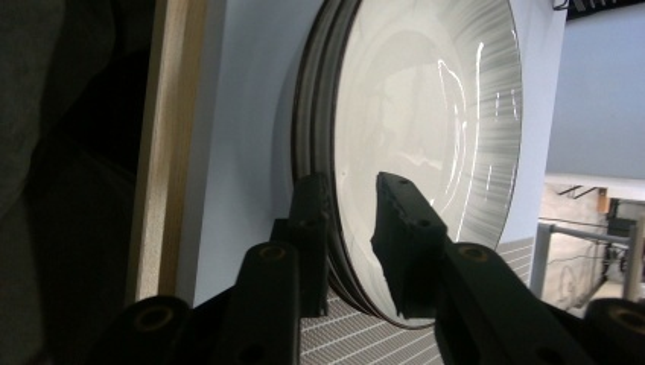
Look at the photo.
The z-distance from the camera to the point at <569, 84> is 1.5 m.
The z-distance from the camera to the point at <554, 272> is 2.1 m.
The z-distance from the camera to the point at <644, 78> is 1.4 m.
